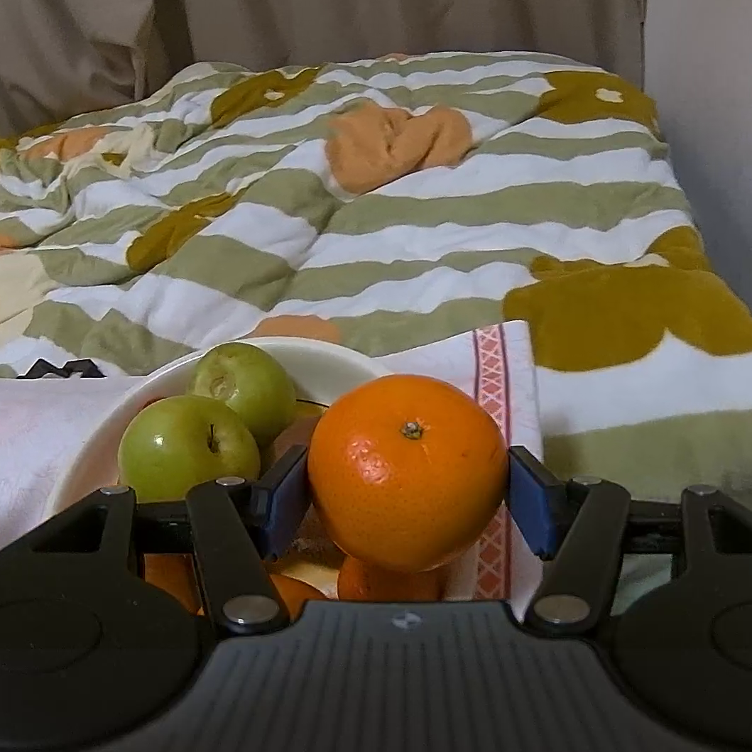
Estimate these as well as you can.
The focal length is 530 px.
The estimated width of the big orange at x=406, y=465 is 5 centimetres.
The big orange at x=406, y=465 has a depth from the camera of 12 centimetres.
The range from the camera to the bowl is 25 centimetres.
